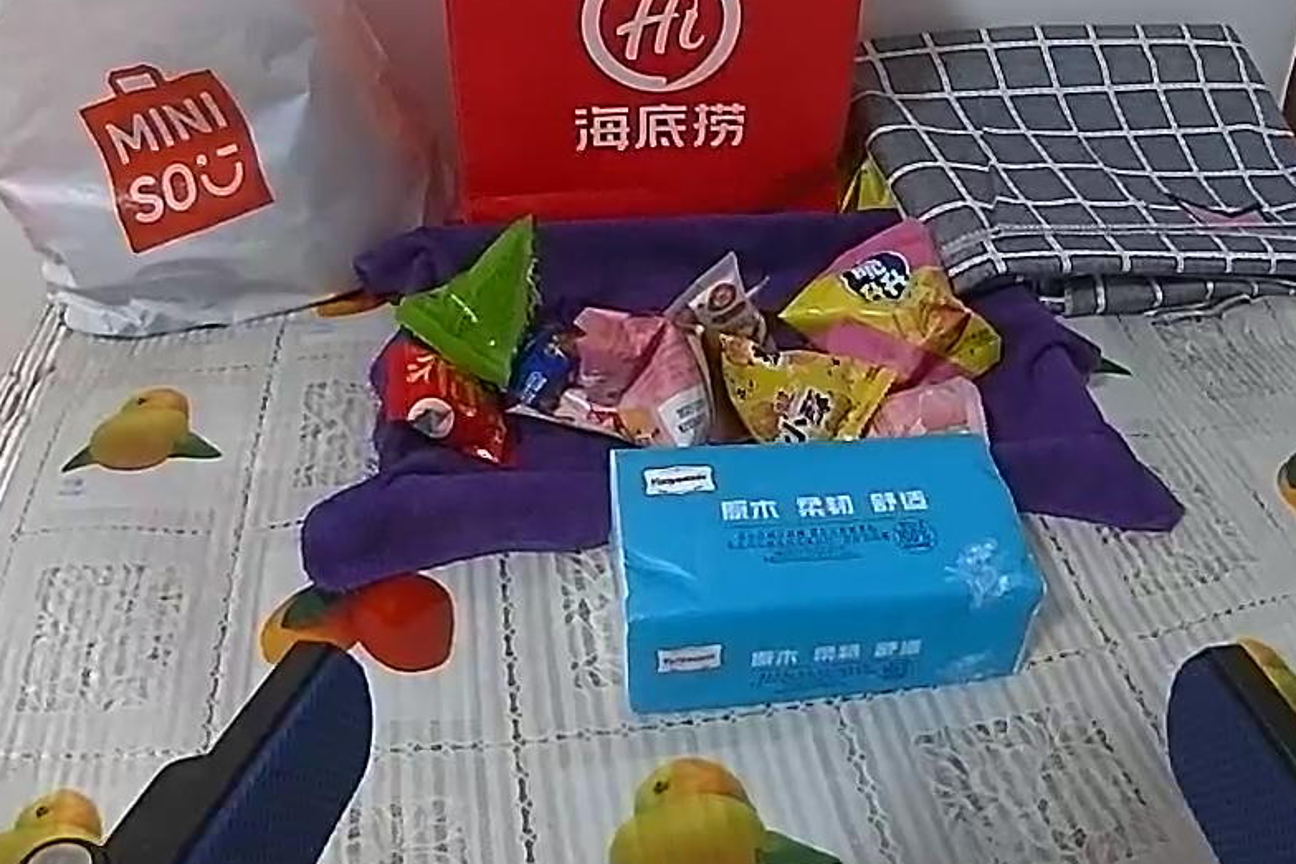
**Question:** If both were equally far from the lens, would the blue tissue pack block more of the view behind it than the grey checked cloth at (1085, 166)?
**Answer:** No.

**Question:** Would the blue tissue pack take up more room on the table than the grey checked cloth at (1085, 166)?
**Answer:** No.

